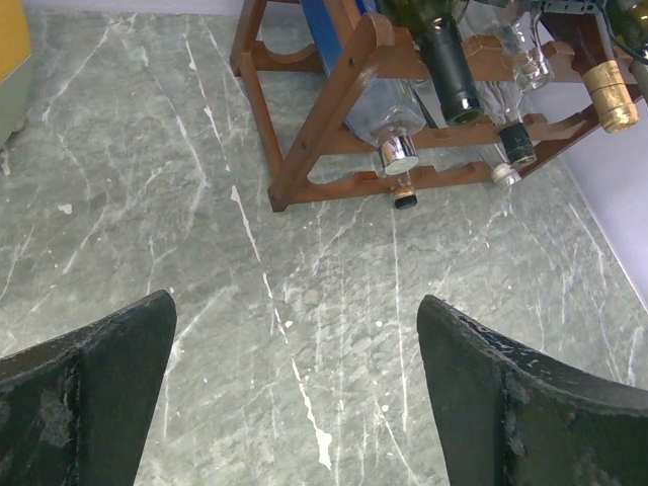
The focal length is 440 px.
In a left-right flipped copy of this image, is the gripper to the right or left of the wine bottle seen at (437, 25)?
right

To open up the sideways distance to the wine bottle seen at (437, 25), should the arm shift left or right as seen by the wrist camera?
left

